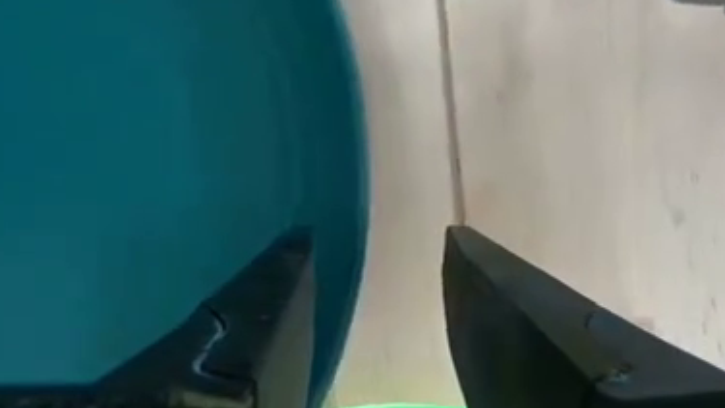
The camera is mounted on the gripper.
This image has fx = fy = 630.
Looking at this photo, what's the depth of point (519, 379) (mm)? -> The depth is 77 millimetres.
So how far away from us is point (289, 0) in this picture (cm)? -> Looks like 13.5 centimetres.
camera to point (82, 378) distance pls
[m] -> Somewhere near 0.146 metres.
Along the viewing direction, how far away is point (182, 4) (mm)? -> Point (182, 4) sits about 138 millimetres away.
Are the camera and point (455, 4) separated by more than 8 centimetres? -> yes
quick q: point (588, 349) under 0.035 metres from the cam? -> no
